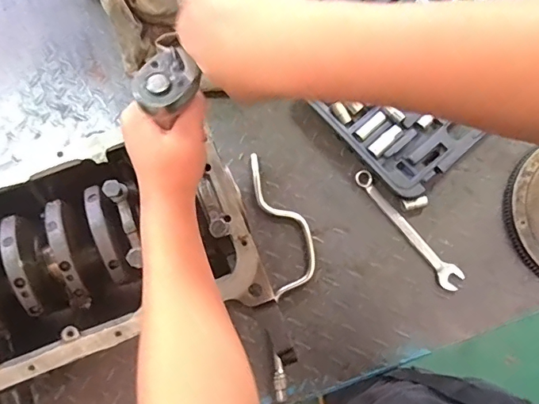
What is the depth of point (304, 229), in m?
0.751
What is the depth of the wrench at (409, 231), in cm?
76.1
